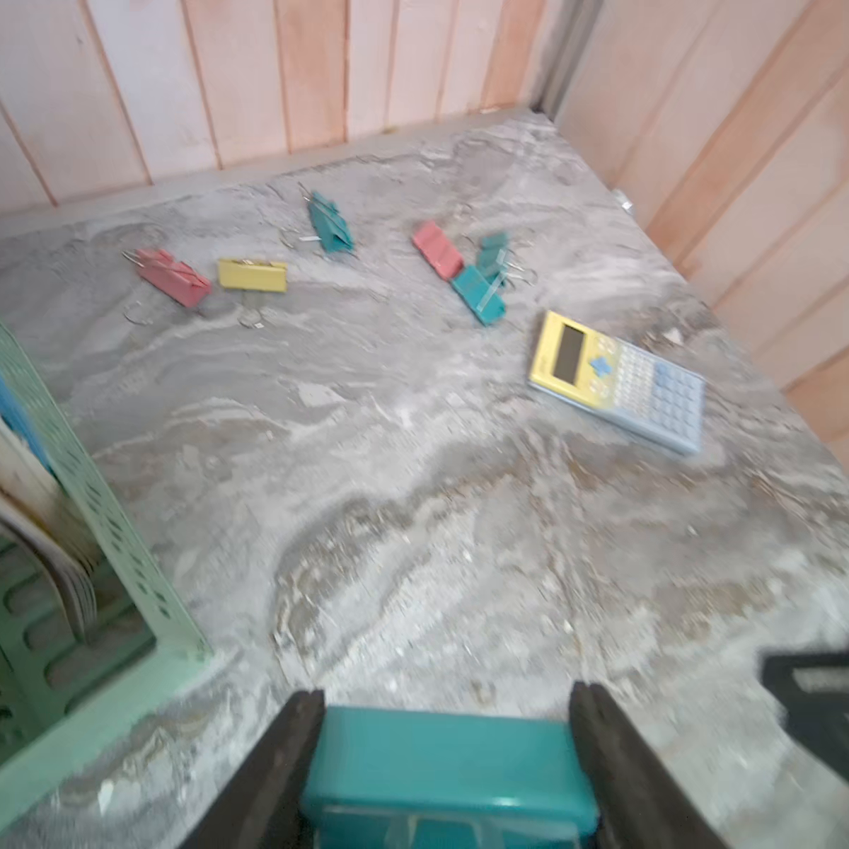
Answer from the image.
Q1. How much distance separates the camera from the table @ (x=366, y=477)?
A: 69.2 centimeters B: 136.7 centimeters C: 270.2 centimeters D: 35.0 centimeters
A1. D

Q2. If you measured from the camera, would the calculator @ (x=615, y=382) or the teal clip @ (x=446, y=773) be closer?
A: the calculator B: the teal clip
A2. B

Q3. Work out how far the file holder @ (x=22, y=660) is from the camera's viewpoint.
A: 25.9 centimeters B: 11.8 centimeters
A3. A

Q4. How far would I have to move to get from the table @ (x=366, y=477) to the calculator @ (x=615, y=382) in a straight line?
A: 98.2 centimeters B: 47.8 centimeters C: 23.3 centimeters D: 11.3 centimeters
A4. C

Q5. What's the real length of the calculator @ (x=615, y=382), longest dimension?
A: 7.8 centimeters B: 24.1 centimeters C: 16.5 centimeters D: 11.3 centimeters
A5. C

